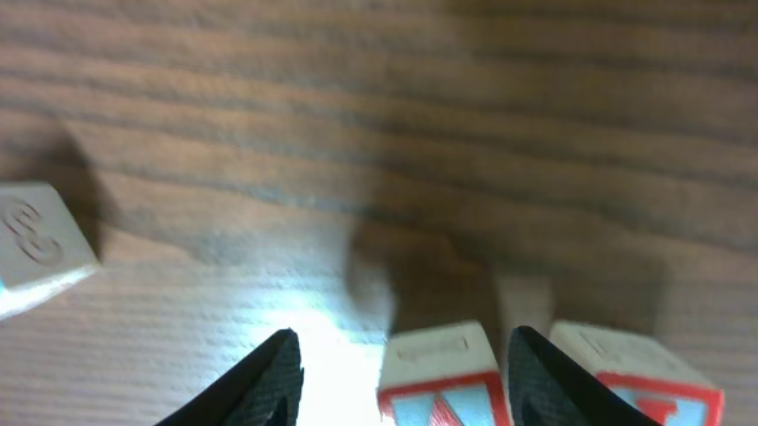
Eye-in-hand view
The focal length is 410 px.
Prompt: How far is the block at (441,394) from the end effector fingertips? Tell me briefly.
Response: The block at (441,394) is located 1.3 centimeters from the end effector's fingertips.

